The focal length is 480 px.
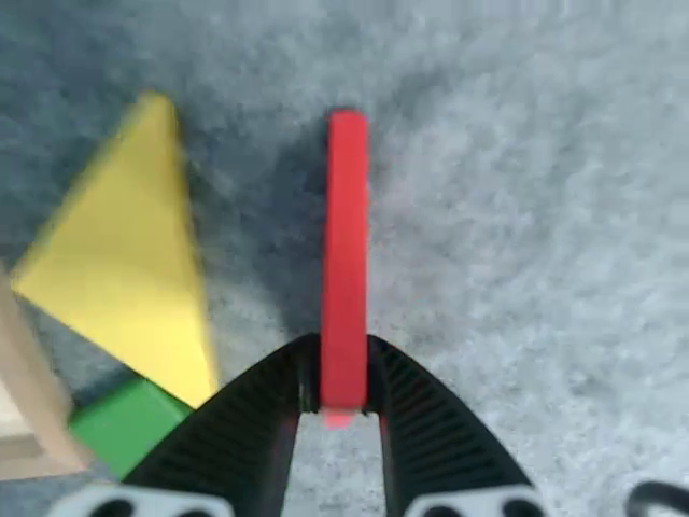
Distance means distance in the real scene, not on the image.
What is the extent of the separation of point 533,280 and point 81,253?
0.402ft

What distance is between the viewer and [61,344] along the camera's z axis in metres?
0.153

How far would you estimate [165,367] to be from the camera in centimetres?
14.3

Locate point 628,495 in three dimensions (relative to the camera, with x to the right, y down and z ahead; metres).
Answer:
(0.095, 0.083, 0.170)

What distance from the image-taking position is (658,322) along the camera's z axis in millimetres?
141

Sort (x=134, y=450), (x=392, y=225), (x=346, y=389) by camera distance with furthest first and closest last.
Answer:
(x=134, y=450), (x=392, y=225), (x=346, y=389)

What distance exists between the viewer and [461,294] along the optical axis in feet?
0.460

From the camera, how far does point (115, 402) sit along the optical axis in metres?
0.151

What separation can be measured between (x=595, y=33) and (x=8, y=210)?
0.515 feet

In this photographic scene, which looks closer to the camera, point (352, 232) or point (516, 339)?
point (352, 232)

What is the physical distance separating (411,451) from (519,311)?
0.069 meters

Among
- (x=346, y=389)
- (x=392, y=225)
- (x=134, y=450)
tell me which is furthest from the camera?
(x=134, y=450)

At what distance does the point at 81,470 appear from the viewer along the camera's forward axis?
16.2 cm

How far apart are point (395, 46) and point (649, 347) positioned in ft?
0.372

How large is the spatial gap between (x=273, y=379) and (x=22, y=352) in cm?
9.0

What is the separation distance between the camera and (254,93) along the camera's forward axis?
0.389 feet

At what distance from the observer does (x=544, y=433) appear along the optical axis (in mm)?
161

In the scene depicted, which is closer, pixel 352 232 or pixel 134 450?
pixel 352 232

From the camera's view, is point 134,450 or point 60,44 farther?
point 134,450

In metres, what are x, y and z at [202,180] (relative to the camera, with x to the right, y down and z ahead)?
(-0.041, -0.021, 0.128)

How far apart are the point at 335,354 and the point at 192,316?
0.171 feet

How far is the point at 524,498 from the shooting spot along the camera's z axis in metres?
0.075

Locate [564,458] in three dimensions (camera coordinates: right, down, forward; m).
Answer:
(0.070, 0.068, 0.165)
